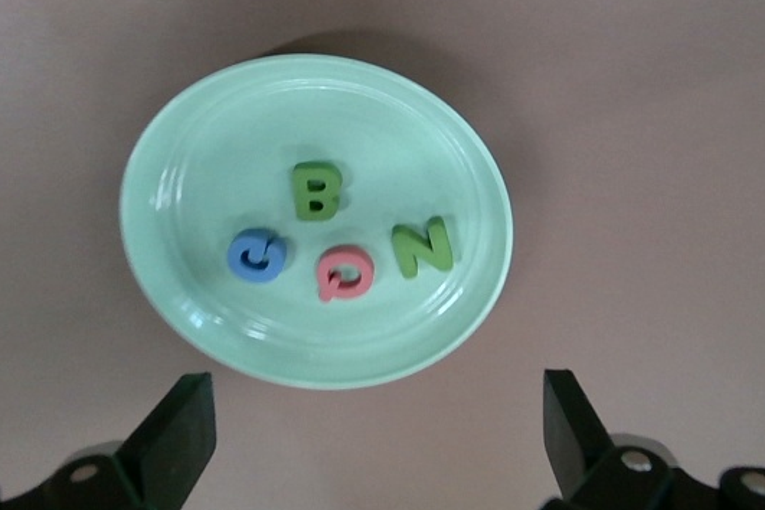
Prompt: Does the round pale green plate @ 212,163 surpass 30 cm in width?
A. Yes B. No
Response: B

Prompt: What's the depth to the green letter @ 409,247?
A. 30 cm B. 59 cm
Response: A

